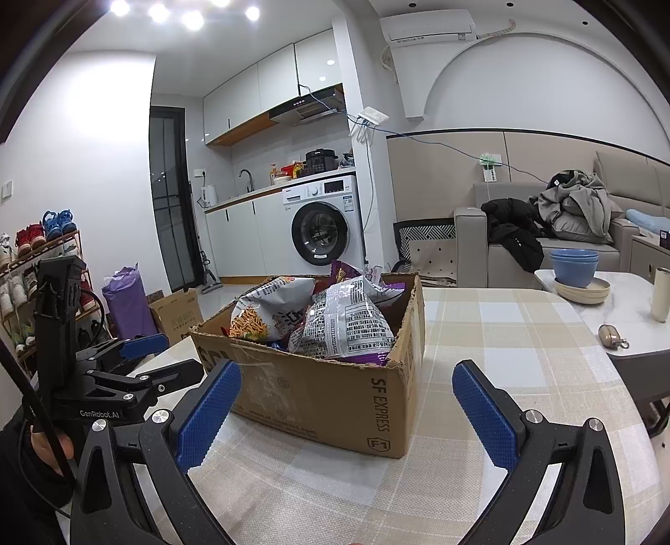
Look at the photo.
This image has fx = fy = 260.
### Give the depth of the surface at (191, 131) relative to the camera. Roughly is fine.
Around 2.7 meters.

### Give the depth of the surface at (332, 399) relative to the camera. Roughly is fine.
Around 0.2 meters.

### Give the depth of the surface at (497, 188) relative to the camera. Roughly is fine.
Around 2.3 meters.

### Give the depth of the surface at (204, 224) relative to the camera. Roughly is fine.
Around 3.2 meters.

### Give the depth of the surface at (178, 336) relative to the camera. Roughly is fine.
Around 1.6 meters.

